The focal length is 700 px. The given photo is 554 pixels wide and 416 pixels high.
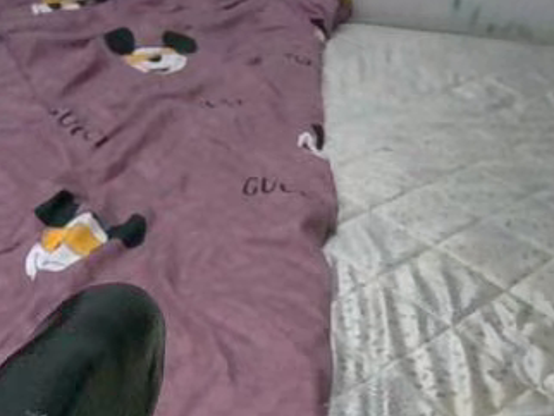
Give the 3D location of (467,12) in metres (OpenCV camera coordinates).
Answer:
(0.365, -0.372, 1.359)

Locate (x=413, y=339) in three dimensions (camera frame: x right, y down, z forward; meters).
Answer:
(0.126, 0.122, 0.633)

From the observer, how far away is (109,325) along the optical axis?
0.085 meters

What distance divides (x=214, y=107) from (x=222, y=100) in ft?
0.077

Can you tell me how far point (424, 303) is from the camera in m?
0.677

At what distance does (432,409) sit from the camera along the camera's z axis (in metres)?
0.562

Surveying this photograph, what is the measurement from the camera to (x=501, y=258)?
74.9 centimetres

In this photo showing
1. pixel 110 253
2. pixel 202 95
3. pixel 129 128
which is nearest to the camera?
pixel 110 253

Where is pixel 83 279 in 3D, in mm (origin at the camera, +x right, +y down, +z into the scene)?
(-175, 66, 651)

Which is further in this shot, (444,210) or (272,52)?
(272,52)

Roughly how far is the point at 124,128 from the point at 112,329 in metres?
0.834

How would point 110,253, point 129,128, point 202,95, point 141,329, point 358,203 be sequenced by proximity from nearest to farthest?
1. point 141,329
2. point 110,253
3. point 358,203
4. point 129,128
5. point 202,95

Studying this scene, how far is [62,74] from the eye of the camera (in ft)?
3.270

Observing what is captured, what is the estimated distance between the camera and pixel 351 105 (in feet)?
3.447

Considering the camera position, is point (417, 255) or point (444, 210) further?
point (444, 210)

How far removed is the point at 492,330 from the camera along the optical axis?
0.649 m

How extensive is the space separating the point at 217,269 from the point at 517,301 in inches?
11.86

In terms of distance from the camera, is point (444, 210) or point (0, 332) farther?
point (444, 210)

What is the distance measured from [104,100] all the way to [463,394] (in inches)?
24.07

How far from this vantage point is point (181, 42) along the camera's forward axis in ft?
3.656

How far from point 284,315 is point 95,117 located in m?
0.429

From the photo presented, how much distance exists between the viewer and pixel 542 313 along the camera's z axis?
26.48 inches

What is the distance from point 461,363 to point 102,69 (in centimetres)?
66.6
